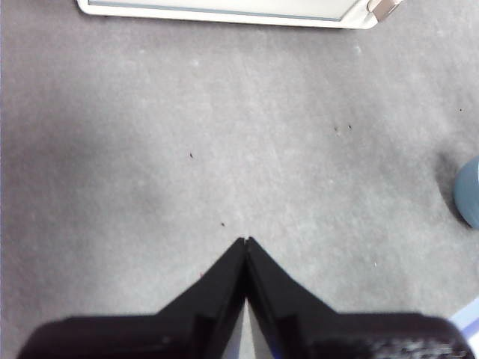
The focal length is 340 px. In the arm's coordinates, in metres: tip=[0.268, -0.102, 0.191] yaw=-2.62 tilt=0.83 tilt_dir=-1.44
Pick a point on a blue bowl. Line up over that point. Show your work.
Blue bowl: pixel (466, 185)
Where the gripper would land: (160, 295)
Gap right in the image ≈ 0.372 m
Gap up in the image ≈ 0.142 m
Image right, in the arm's axes = (cos(yaw), sin(yaw)) = (cos(-2.62), sin(-2.62)) = (-0.867, -0.498)
Image up, in the arm's axes = (-sin(yaw), cos(yaw)) = (0.498, -0.867)
Move = gap right * image right + gap up * image up = 0.372 * (-0.867, -0.498) + 0.142 * (0.498, -0.867) = (-0.252, -0.308) m
Target = tip + move = (0.268, -0.102) + (-0.252, -0.308) = (0.016, -0.410) m
Distance to move = sqrt((-0.252)^2 + (-0.308)^2) = 0.398 m
Lined up to begin with (within 0.02 m)? 0.398 >= 0.02, so no
